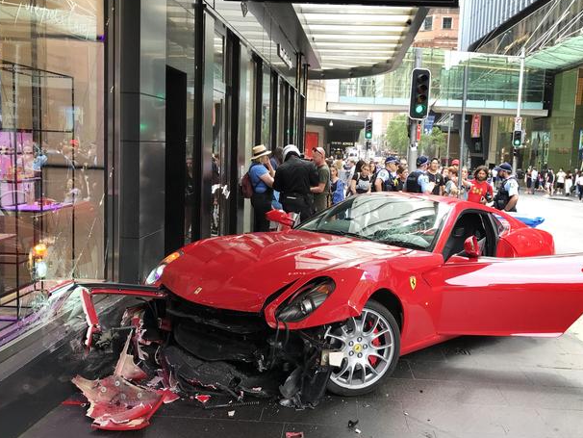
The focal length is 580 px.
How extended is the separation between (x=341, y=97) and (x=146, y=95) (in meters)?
39.9

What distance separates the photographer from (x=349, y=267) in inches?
156

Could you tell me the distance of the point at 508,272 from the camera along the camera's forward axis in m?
4.78

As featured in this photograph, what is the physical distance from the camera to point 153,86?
241 inches

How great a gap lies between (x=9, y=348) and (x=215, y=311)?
1296 millimetres

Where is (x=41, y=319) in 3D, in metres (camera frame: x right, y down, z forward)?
(-1.81, 0.73, 4.20)

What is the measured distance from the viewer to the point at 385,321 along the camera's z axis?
4083mm

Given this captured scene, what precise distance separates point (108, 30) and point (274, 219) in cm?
243

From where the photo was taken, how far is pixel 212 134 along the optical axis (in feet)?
27.4

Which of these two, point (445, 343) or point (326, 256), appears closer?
point (326, 256)

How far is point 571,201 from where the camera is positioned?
3083 cm

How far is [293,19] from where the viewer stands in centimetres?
1371

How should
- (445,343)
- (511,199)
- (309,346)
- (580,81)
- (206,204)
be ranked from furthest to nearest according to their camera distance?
(580,81) > (511,199) > (206,204) > (445,343) > (309,346)

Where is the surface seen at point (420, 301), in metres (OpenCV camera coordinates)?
(0.99, 0.63, 4.38)

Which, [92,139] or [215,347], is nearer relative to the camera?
[215,347]

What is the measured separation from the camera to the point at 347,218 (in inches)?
214

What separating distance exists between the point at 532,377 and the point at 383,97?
41954 millimetres

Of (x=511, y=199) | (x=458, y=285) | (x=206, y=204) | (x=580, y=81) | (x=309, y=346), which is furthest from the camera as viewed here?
(x=580, y=81)

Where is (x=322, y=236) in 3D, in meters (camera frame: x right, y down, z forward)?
(0.27, 0.15, 5.02)

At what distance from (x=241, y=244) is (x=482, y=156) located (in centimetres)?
6438

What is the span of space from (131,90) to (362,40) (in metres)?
11.8

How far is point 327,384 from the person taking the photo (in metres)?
3.94

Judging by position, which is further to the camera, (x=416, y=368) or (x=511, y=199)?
(x=511, y=199)
